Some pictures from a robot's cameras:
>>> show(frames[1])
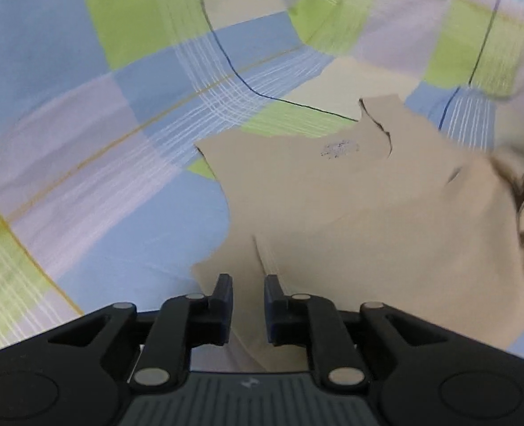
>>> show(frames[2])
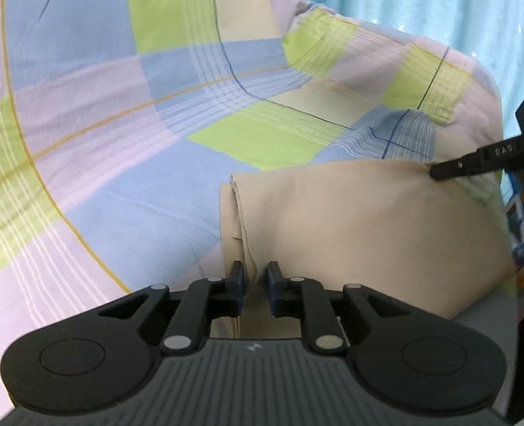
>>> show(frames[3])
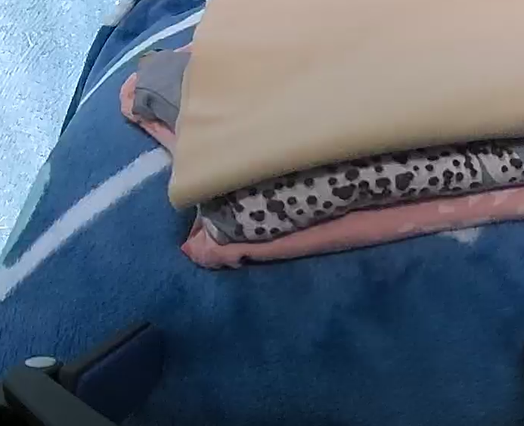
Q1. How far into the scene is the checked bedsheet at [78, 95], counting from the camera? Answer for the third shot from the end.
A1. 26.3 cm.

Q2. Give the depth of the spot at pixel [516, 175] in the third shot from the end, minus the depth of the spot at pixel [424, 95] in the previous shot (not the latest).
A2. -17.3 cm.

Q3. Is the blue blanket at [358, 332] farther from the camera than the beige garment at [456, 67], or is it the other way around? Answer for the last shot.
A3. The beige garment.

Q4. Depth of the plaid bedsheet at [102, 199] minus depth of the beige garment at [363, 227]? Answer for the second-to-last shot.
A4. 2.8 cm.

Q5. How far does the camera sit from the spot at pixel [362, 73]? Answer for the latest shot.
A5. 18.7 cm.

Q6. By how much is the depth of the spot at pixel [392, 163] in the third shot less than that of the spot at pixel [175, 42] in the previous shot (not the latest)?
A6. 13.6 cm.

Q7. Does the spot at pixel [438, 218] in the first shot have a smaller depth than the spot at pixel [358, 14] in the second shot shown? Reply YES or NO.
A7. YES.

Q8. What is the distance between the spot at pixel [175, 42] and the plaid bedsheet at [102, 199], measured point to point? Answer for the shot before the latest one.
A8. 25.3 cm.

